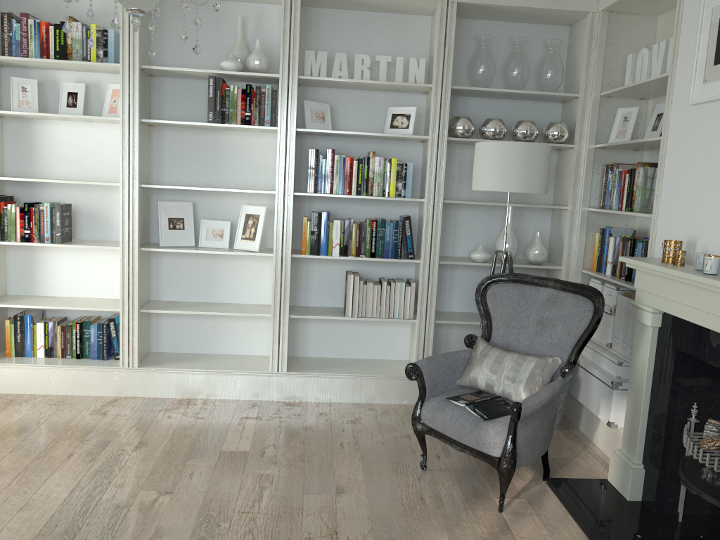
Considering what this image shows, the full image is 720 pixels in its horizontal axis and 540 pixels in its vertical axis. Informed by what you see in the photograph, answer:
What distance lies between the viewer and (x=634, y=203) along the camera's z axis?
366 cm

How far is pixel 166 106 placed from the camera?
13.9ft

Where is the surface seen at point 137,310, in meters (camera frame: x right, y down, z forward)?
(-1.44, 0.26, 4.04)

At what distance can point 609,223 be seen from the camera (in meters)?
4.14

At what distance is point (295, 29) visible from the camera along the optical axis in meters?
3.86

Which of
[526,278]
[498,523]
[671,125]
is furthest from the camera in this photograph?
[526,278]

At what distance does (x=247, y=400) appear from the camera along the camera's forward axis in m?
4.16

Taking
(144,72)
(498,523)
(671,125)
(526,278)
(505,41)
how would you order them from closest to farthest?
(498,523)
(671,125)
(526,278)
(144,72)
(505,41)

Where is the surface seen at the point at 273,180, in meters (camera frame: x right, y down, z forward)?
(-0.61, -0.63, 4.35)

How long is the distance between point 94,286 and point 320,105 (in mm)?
2018

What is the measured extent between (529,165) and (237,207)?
2034mm

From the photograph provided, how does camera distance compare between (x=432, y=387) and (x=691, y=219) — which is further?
(x=432, y=387)

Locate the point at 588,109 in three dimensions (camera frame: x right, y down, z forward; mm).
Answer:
(1482, -1044, 4051)

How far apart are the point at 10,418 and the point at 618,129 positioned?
4.07 m

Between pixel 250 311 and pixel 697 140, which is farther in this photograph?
pixel 250 311

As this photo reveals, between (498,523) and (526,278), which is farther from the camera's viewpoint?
(526,278)

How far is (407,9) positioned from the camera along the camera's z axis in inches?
163

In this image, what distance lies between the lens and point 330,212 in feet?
14.5

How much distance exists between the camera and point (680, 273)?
2.57 m

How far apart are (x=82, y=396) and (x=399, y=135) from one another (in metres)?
2.67

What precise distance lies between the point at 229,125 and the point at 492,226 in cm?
196

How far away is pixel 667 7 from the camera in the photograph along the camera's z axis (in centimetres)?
379

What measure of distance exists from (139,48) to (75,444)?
2353mm
